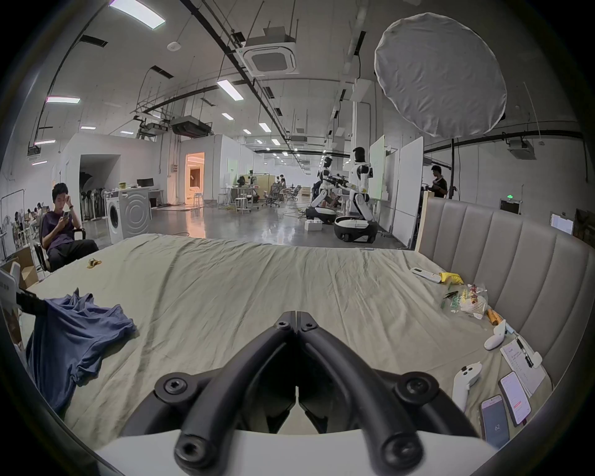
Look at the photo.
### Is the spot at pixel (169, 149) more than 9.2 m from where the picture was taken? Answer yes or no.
no

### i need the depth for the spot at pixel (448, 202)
0.67 m

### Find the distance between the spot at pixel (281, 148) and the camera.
7.26 m

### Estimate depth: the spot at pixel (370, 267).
0.74 m

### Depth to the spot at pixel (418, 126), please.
0.82 m

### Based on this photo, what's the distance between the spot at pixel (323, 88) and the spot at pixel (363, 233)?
5.92 m

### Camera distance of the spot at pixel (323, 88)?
4.93 m

